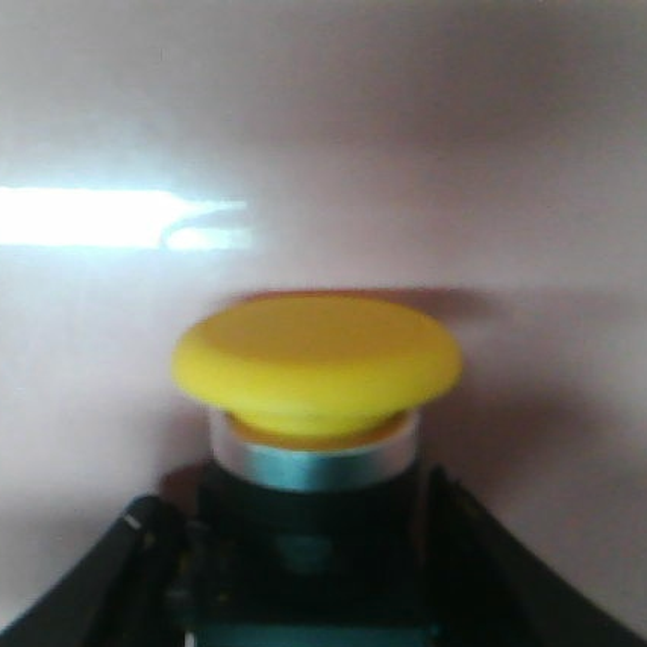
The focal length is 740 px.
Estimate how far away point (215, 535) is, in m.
0.10
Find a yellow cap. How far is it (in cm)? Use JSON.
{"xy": [303, 367], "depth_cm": 9.5}
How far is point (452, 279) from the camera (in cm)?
12.3
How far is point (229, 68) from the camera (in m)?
0.12
